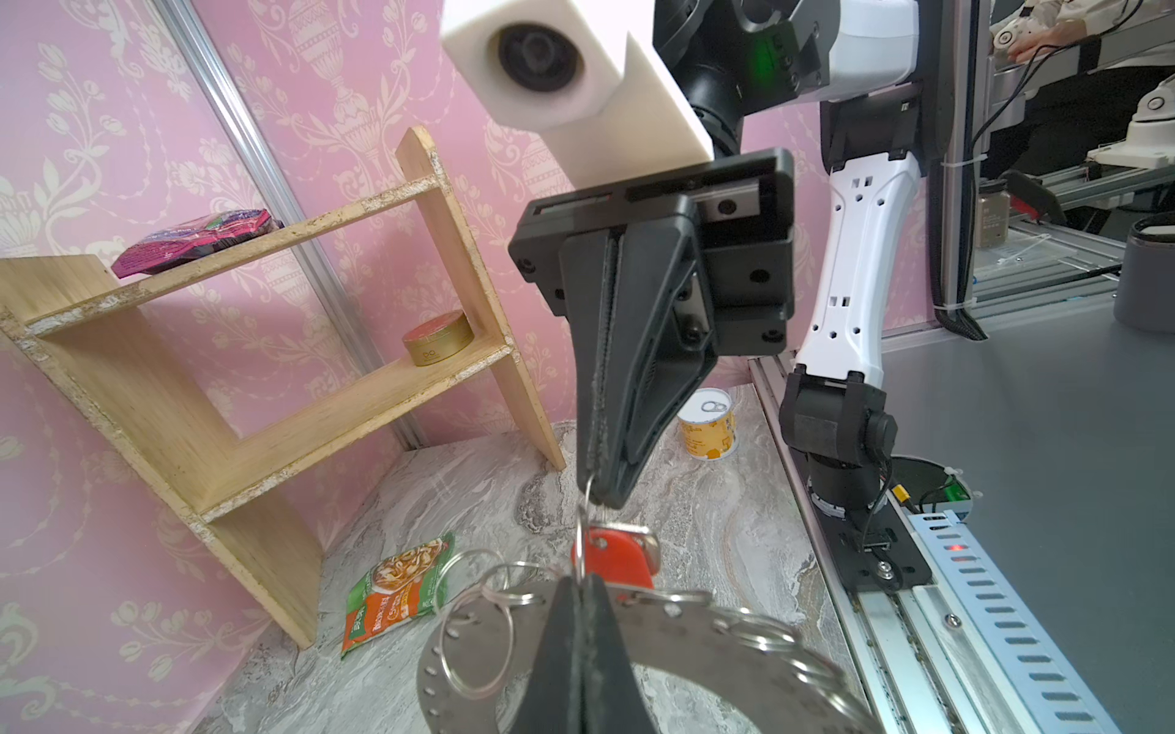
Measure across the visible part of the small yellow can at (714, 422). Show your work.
True size ≈ 7.1 cm
Endpoints: (681, 427), (734, 420)
Apparent size = √((734 − 681)² + (427 − 420)²) = 53 px
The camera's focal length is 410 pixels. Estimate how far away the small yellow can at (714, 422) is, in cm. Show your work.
Distance = focal length × true size / apparent size = 410 × 7.1 / 53 = 54.9 cm
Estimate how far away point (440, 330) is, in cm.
59.4
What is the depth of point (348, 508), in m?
0.754
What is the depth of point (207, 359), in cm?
59.3
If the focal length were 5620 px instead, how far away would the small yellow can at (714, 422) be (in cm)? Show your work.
Distance = focal length × true size / apparent size = 5620 × 7.1 / 53 = 752.9 cm
